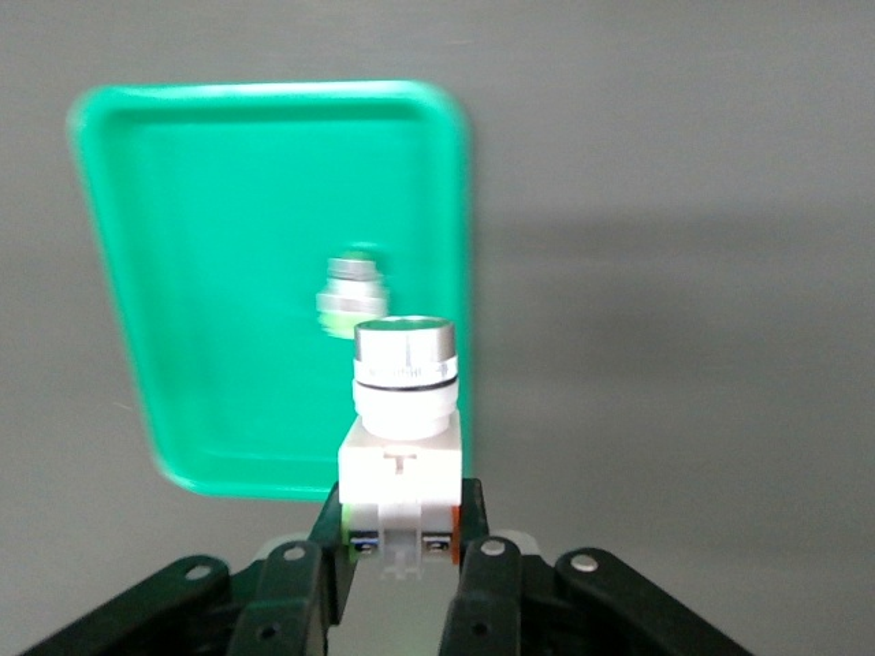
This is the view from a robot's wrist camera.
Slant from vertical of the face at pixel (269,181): 89 degrees
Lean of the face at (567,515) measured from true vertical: 90 degrees
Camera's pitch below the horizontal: 67 degrees
